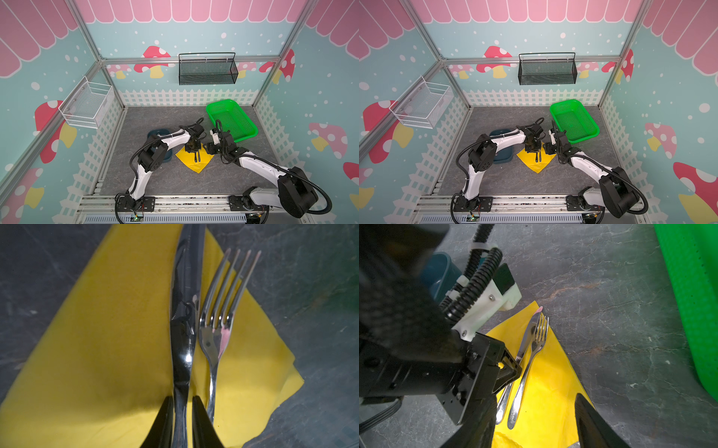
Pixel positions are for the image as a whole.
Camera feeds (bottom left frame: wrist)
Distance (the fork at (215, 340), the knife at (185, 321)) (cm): 2.5
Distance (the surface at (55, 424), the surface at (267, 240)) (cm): 15.9
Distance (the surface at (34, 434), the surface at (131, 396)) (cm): 5.9
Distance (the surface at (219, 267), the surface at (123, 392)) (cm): 9.0
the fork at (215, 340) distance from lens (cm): 8.2
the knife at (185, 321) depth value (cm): 7.2
